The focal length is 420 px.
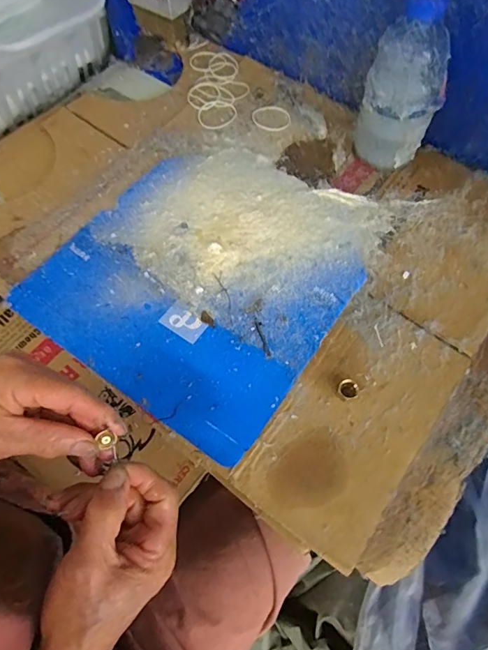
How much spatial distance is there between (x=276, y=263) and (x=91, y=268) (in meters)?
0.204

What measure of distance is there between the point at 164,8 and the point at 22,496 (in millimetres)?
423

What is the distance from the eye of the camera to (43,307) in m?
0.441

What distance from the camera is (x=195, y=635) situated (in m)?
0.382

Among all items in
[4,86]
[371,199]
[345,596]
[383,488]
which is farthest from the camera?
[345,596]

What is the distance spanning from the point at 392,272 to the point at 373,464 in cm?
21.1

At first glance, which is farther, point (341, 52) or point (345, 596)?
point (345, 596)

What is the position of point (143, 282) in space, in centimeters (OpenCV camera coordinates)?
(-10.9, -4.6, 45.7)

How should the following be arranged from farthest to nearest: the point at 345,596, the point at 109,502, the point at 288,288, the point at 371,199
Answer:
the point at 345,596 → the point at 371,199 → the point at 288,288 → the point at 109,502

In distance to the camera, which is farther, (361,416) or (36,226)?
(36,226)

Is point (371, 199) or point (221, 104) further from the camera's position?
point (221, 104)

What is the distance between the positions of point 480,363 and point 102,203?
46.2 centimetres

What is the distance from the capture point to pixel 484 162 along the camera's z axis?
1.728 ft

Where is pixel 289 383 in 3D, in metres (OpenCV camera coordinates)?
(0.044, 0.057, 0.402)

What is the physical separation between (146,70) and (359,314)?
493 millimetres

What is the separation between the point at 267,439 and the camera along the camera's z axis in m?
0.383

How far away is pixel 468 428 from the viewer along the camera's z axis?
1.310ft

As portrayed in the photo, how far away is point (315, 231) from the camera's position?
47.9 cm

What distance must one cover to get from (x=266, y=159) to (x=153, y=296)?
0.785 ft

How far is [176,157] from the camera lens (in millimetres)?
538

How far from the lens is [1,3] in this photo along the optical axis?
18.74 inches

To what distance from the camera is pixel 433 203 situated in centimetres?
50.8

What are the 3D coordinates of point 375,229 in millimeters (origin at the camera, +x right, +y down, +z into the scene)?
(156, -112, 489)
